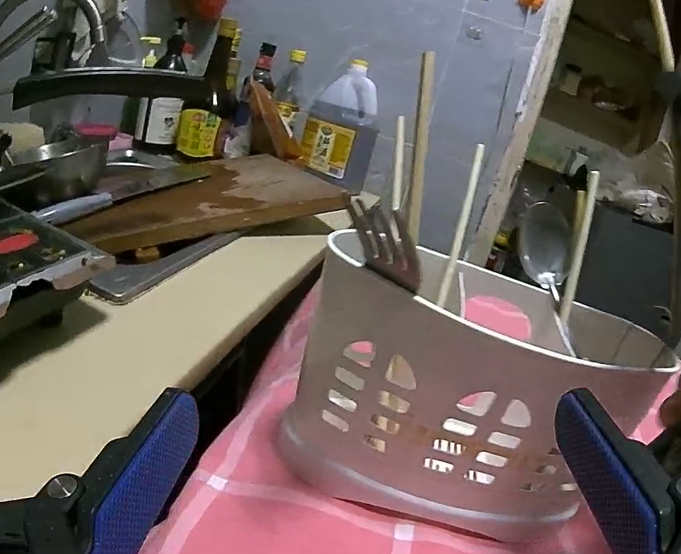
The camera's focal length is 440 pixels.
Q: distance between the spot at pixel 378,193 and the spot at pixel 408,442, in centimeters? 73.9 centimeters
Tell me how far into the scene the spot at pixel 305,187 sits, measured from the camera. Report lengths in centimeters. 58.1 centimeters
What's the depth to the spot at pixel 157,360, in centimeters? 27.3 centimeters
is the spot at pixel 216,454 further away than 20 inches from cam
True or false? false
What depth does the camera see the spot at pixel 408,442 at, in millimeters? 193 millimeters
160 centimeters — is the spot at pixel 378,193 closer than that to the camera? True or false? true
